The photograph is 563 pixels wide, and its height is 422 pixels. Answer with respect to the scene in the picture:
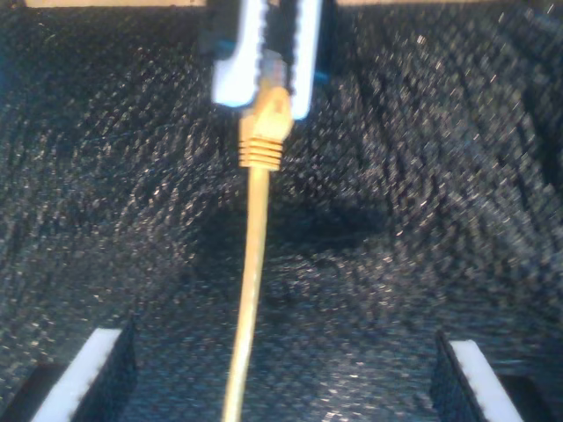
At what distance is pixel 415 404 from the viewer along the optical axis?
39.2 cm

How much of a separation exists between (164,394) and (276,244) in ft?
0.442

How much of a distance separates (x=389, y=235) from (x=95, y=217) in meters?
0.227

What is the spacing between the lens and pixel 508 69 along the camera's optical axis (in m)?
0.429

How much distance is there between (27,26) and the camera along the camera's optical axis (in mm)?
443

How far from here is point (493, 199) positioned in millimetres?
416

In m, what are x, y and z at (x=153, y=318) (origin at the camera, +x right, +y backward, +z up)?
(-0.100, -0.401, -0.082)

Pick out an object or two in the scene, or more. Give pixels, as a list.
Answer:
- cable (250, 290)
- held plug (266, 122)

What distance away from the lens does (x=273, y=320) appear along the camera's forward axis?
0.400m

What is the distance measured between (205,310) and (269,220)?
0.083 m

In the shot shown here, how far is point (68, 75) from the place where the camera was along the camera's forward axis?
43.6cm

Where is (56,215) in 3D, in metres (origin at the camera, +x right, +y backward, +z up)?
(-0.180, -0.420, -0.005)

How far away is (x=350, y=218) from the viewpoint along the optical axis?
0.412 metres

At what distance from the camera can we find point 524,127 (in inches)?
16.65

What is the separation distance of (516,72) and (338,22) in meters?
0.147
